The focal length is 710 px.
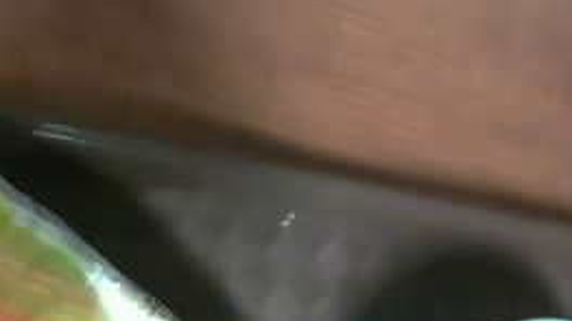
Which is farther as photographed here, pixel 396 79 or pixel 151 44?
pixel 396 79

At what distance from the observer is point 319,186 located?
245 millimetres

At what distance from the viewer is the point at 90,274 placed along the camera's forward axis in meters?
0.155

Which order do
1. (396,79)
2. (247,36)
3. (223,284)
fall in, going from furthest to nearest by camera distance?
(396,79)
(247,36)
(223,284)

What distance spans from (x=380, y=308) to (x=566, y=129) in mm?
119

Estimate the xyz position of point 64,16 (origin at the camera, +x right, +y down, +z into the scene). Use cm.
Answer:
(-6.9, -4.5, 21.6)

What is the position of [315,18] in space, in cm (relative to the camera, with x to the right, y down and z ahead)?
(0.9, -5.0, 26.0)

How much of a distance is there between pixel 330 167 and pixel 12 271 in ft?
0.448

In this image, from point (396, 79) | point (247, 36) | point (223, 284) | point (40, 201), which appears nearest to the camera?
point (40, 201)

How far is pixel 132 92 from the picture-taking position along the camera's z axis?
222mm

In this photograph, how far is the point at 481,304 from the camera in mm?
274

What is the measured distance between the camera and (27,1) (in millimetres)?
211

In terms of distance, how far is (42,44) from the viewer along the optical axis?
211 mm

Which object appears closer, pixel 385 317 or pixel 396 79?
pixel 385 317

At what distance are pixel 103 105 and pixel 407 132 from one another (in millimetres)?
115

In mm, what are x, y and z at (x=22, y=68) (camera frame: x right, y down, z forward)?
(-79, -28, 206)

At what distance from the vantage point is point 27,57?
20.8 cm

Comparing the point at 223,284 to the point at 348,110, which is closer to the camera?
the point at 223,284

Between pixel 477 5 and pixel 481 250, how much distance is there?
9.7 centimetres

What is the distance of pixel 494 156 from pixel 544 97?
1.50 inches

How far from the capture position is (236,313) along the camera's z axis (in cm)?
22.6

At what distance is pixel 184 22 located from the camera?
0.772 ft

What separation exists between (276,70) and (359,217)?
0.058 metres
